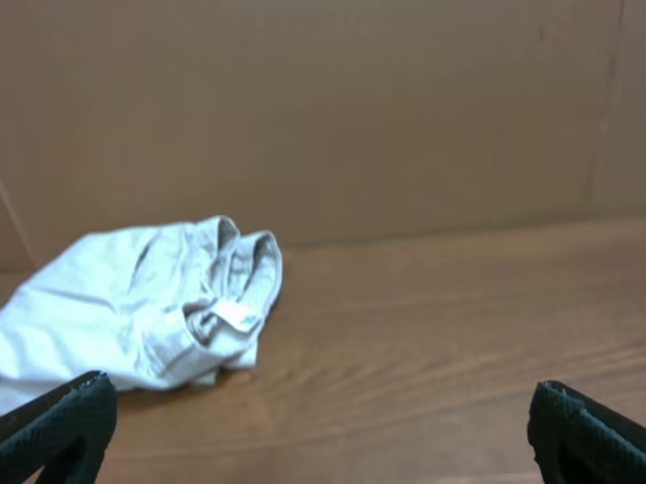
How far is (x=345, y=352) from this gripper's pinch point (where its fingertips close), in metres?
0.34

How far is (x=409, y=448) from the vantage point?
32.1cm

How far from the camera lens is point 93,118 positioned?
21.65 inches

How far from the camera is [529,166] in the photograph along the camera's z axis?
1.960ft

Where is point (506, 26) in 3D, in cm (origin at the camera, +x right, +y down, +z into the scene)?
(21.9, -25.8, 51.7)

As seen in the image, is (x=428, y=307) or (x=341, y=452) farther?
(x=428, y=307)

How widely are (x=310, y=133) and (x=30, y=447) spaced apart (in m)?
0.53

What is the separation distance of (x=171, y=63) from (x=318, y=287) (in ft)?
1.05

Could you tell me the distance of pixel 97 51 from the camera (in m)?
0.52

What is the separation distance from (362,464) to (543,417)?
0.26 metres

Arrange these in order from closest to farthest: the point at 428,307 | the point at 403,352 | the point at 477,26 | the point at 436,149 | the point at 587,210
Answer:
1. the point at 403,352
2. the point at 428,307
3. the point at 477,26
4. the point at 436,149
5. the point at 587,210

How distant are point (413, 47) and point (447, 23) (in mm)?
46

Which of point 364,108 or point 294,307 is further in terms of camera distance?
point 364,108

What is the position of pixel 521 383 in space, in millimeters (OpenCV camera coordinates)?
(168, 120, 367)

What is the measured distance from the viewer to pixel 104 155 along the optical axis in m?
0.57

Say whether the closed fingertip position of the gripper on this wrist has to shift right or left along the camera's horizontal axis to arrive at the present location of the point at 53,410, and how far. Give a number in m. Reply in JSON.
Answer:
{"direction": "left", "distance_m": 0.046}

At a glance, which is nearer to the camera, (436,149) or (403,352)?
(403,352)

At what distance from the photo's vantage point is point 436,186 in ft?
1.98

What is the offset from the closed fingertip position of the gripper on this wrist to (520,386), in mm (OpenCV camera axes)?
(166, 88, 269)

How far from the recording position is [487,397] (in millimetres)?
357

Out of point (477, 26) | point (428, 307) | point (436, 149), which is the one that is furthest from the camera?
point (436, 149)

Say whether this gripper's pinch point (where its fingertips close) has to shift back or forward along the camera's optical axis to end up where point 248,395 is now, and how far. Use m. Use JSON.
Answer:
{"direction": "forward", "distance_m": 0.288}

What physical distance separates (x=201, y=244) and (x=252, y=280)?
2.86 inches

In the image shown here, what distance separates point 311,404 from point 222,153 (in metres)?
0.35

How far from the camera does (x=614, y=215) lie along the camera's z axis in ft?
2.07

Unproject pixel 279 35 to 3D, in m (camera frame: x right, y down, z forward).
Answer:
(-0.051, -0.243, 0.513)

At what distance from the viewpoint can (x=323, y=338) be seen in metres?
0.45
